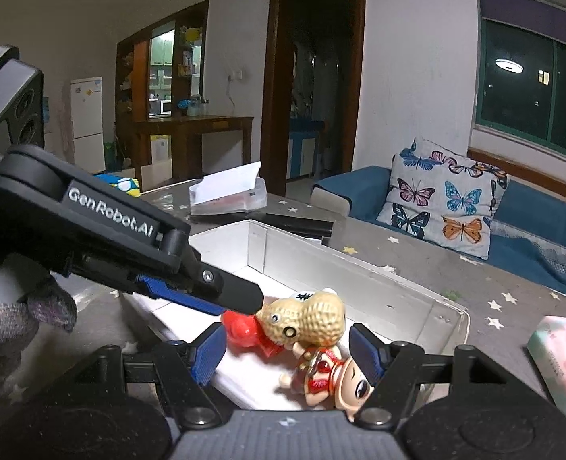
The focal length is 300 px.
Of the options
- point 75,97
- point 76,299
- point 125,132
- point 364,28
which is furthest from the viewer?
point 125,132

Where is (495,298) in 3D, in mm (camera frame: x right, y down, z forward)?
(321, 96, 359)

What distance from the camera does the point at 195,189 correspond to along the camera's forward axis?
21.18 inches

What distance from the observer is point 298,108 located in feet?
11.677

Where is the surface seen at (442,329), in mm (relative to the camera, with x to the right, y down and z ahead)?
(151, 91, 241)

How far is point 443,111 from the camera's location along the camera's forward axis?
5.301 feet

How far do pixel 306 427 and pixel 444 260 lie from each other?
1.631ft

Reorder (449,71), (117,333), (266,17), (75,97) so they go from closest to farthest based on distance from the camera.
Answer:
(117,333) < (449,71) < (266,17) < (75,97)

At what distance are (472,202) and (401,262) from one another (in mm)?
1176

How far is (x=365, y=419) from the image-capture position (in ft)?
0.169

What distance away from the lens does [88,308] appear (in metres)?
0.298

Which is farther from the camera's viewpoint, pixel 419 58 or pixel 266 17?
pixel 266 17

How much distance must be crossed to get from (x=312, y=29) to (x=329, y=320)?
3860 millimetres

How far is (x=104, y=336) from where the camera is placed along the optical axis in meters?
0.263

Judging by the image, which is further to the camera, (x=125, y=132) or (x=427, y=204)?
(x=125, y=132)

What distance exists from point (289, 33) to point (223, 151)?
1287mm

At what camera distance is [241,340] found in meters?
0.238

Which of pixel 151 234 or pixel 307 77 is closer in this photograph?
pixel 151 234

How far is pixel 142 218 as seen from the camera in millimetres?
101

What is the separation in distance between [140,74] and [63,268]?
4.537 m

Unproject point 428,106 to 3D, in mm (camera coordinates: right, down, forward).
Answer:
(928, -818, 1663)

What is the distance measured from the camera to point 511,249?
1.304m

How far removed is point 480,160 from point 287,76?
5.721 ft
